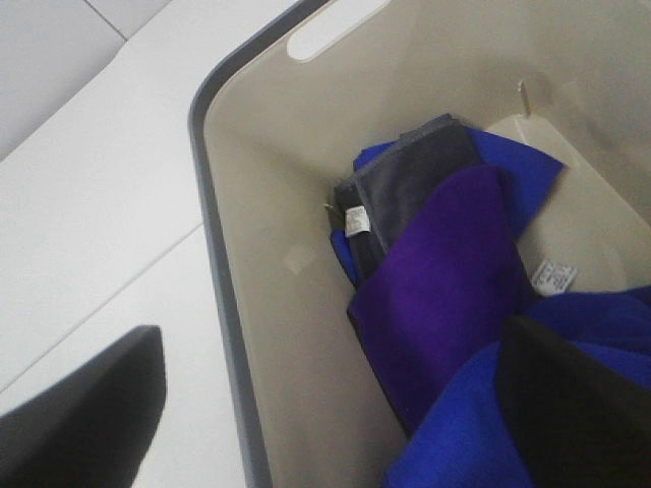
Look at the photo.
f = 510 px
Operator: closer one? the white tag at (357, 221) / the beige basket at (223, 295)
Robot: The beige basket
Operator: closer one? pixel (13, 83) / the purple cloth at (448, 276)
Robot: The purple cloth at (448, 276)
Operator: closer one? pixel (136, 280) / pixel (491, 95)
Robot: Pixel (491, 95)
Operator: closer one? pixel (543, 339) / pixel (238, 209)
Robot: Pixel (543, 339)
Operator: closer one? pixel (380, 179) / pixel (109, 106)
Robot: Pixel (380, 179)
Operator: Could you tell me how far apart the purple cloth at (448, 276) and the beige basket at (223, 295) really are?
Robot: 6.5 inches
